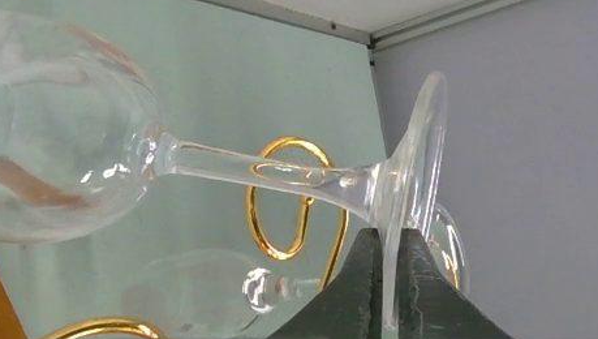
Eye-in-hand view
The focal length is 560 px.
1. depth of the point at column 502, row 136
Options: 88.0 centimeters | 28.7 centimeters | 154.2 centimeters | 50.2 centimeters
88.0 centimeters
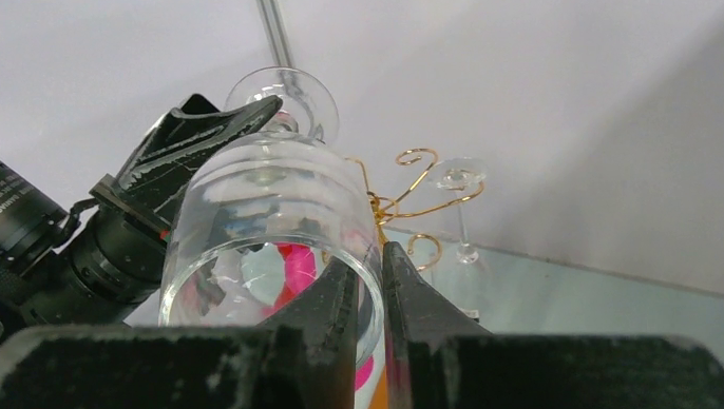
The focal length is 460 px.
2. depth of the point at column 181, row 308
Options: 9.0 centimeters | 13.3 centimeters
13.3 centimeters
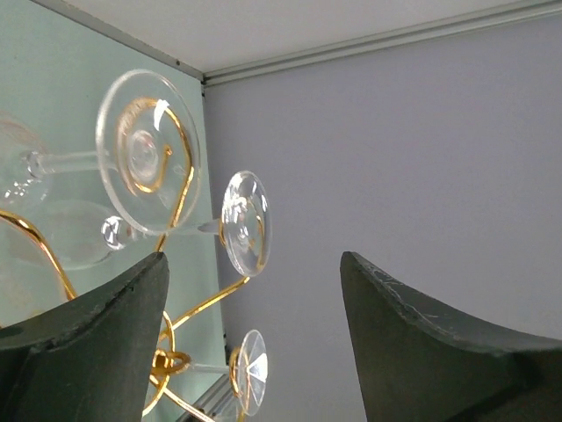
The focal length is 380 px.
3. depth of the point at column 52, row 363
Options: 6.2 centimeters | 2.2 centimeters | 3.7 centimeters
6.2 centimeters
